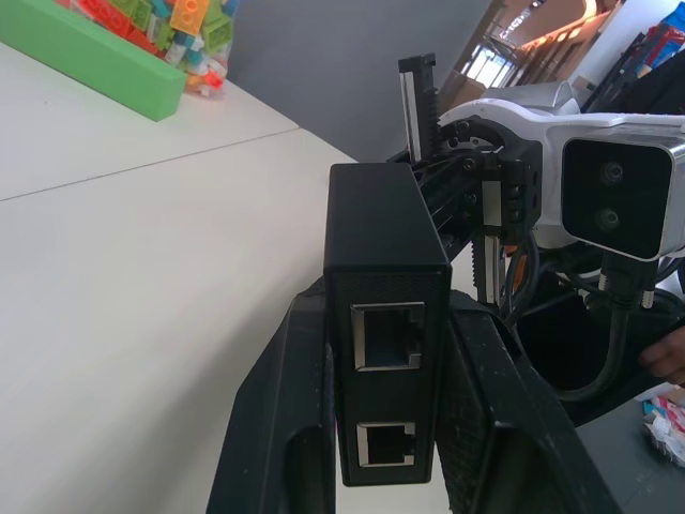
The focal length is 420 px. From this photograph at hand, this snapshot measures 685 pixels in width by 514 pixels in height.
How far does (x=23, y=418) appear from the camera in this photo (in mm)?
175

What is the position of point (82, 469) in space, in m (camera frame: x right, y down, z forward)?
(-0.106, 0.087, 0.171)

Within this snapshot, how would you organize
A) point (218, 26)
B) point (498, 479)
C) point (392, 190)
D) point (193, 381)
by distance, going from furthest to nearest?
1. point (218, 26)
2. point (193, 381)
3. point (392, 190)
4. point (498, 479)

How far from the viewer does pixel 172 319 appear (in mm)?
256

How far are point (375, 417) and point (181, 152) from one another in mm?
419

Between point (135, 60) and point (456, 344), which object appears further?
point (135, 60)

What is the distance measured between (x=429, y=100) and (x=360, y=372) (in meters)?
0.123

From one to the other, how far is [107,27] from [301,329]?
1.934 ft

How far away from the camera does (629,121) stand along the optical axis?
154 mm

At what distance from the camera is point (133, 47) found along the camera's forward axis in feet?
1.501

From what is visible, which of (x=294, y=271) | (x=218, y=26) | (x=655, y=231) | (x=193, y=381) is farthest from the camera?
(x=218, y=26)

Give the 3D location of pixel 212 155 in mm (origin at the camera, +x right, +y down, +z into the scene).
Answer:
(-142, -112, 463)

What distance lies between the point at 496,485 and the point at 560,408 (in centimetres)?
1.5

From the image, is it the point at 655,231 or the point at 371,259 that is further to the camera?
the point at 655,231

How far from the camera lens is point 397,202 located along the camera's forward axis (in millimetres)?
94

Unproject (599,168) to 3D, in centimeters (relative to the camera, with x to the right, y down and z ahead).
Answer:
(9.0, -3.1, 14.7)

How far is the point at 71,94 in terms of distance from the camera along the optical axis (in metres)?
0.420

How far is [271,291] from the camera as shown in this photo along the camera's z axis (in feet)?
1.070

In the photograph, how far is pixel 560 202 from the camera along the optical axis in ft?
0.540

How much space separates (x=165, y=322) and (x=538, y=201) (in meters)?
0.211

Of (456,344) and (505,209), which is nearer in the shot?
(456,344)

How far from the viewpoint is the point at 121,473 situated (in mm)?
177

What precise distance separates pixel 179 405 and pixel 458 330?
18.5 cm
